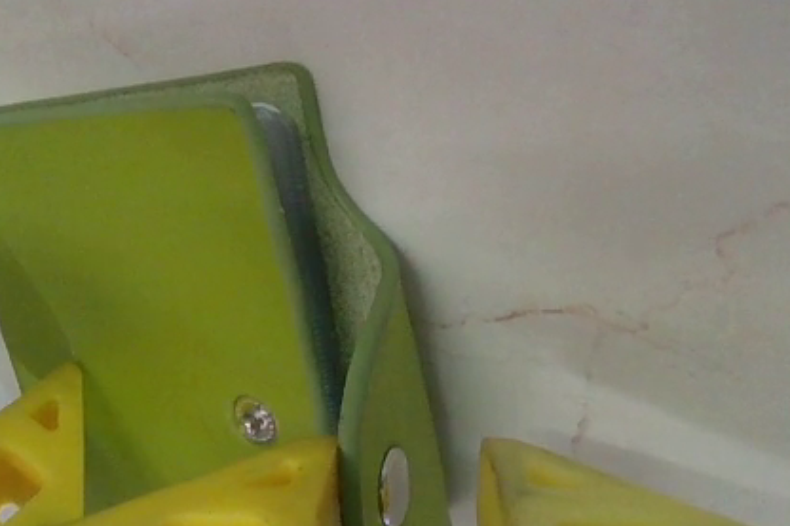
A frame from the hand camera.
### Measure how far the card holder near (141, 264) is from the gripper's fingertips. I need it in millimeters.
55mm

